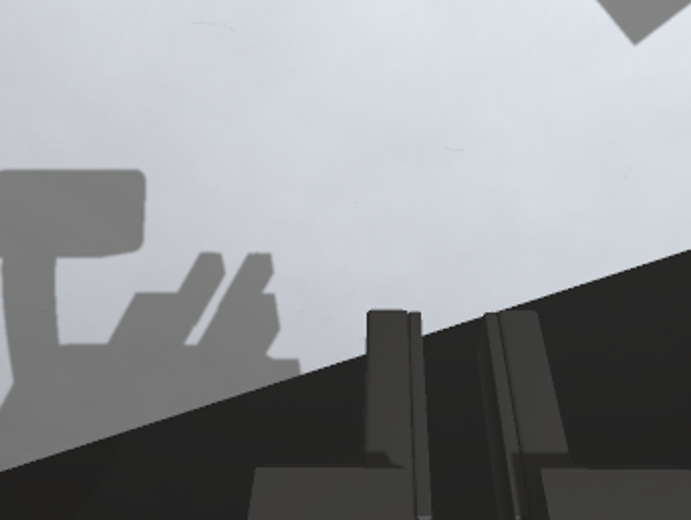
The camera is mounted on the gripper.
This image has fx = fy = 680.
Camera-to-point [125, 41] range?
0.230 metres from the camera.
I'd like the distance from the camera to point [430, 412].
The depth is 1.405 metres.
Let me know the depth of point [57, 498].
About 1.684 metres from the camera.
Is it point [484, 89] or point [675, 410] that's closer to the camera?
Point [484, 89] sits closer.
